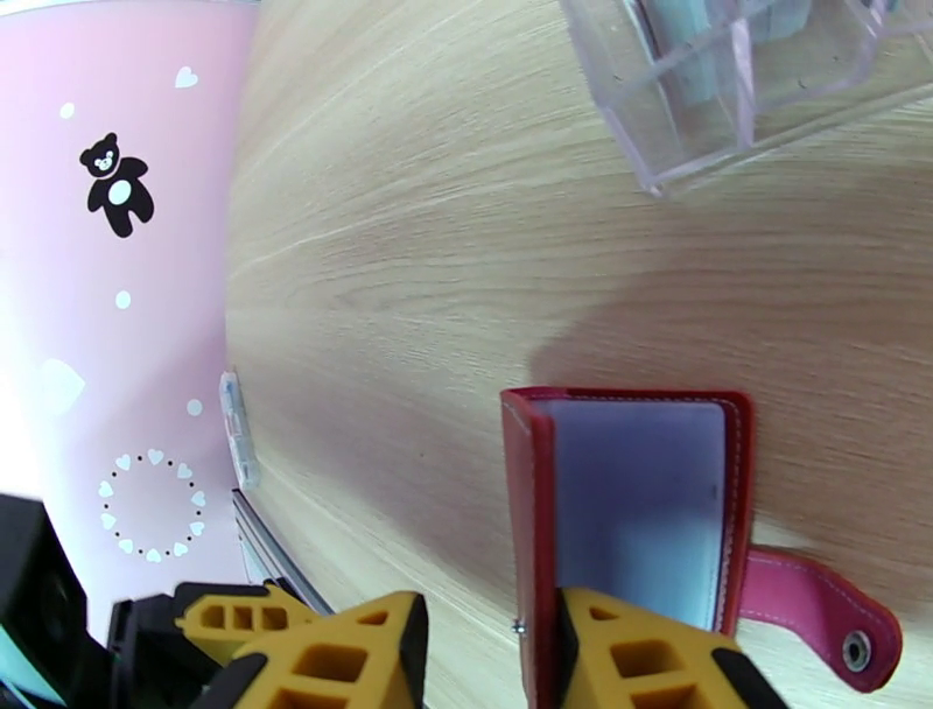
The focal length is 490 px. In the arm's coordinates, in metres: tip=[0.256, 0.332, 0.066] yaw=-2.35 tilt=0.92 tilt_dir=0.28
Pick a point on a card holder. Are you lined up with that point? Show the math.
Card holder: pixel (630, 513)
Going straight down, the gripper lands at: (632, 536)
Error right in the image ≈ -0.001 m
Error up in the image ≈ 0.007 m
Image right, in the arm's axes = (cos(yaw), sin(yaw)) = (cos(-2.35), sin(-2.35)) = (-0.703, -0.711)
Image up, in the arm's axes = (-sin(yaw), cos(yaw)) = (0.711, -0.703)
Move = error right × image right + error up × image up = -0.001 × (-0.703, -0.711) + 0.007 × (0.711, -0.703) = (0.006, -0.004) m
Target = tip + move = (0.256, 0.332) + (0.006, -0.004) = (0.262, 0.328) m
Distance to move = √(0.006² + (-0.004)²) = 0.007 m
Lined up (within 0.02 m)? 0.007 < 0.02, so yes
